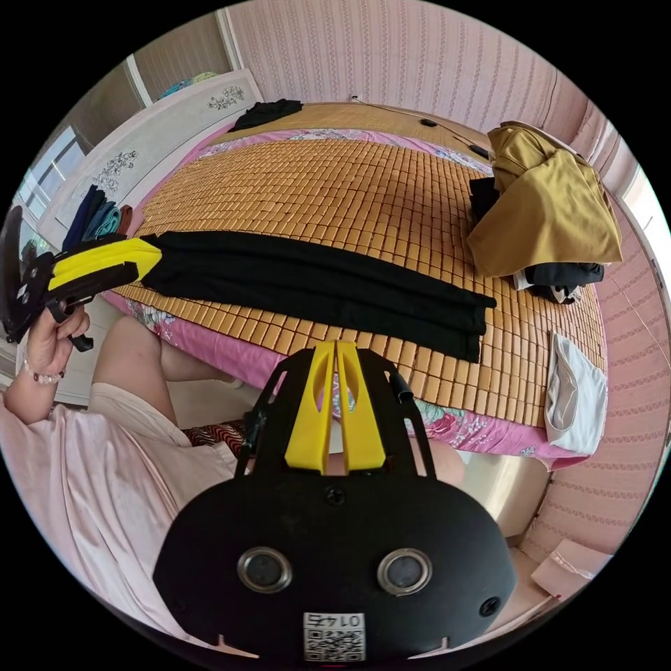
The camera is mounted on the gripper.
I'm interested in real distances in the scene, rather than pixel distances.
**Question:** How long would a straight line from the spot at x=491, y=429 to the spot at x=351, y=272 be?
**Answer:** around 0.373 metres

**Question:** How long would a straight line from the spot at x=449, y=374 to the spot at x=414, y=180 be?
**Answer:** around 0.545 metres

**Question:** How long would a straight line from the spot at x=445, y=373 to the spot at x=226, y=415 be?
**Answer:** around 1.002 metres

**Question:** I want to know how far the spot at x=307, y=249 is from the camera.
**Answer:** around 0.352 metres

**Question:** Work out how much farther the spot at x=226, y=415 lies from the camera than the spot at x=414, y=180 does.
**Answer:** around 0.442 metres

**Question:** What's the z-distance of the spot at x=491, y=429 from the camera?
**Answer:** around 0.258 metres

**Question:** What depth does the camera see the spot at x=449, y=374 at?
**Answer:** around 0.287 metres

